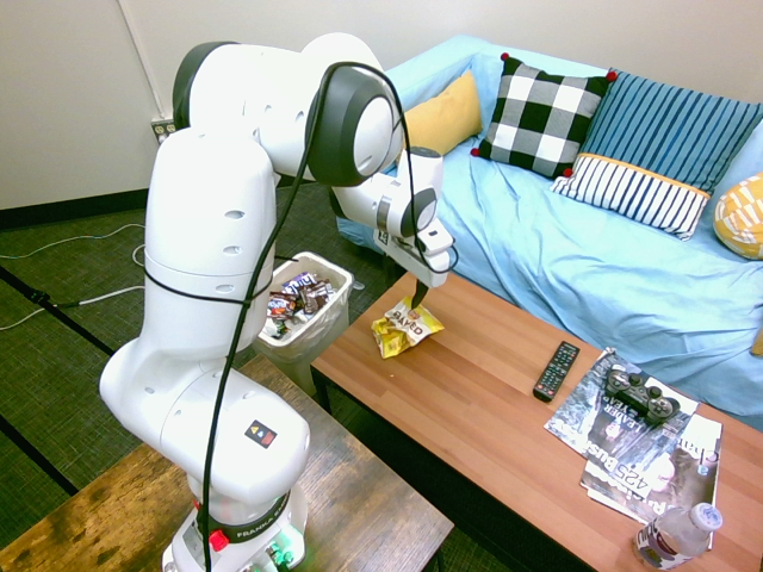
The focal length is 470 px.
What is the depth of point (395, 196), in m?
0.776
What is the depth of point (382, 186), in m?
0.789
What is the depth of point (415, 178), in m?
0.794
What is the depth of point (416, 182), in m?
0.791
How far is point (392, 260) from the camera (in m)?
1.023
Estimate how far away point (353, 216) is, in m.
0.821
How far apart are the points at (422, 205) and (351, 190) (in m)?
0.126
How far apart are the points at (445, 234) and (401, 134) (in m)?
0.349
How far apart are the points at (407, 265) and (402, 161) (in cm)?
22.6
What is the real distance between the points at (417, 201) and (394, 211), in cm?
4.3
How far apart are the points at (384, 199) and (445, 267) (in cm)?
20.9
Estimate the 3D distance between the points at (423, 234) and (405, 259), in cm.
9.4
